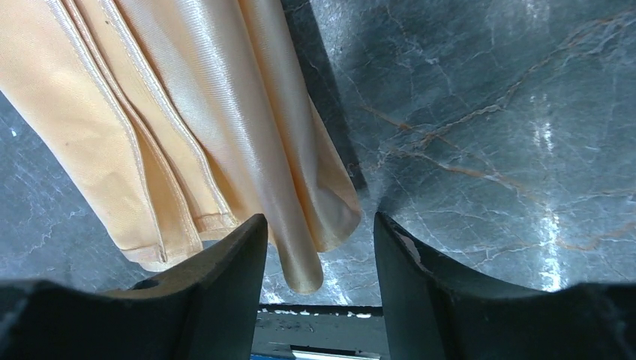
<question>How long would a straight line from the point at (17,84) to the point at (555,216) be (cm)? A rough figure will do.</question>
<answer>25</answer>
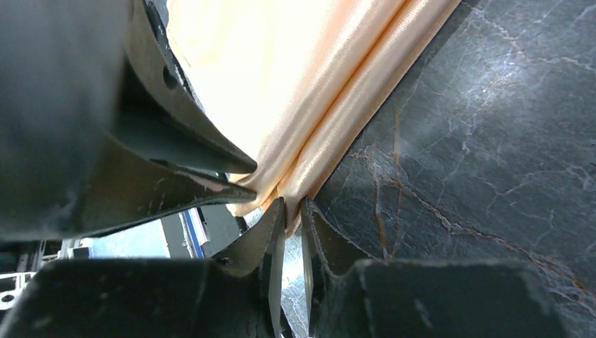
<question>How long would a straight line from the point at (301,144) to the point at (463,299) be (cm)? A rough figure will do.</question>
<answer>12</answer>
